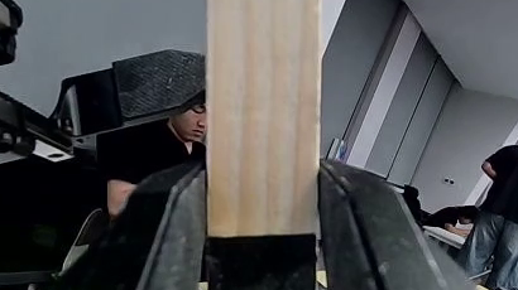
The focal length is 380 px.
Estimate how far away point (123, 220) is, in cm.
7.0
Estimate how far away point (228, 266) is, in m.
0.099
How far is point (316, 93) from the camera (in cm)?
9.5
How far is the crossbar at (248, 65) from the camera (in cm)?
9.4
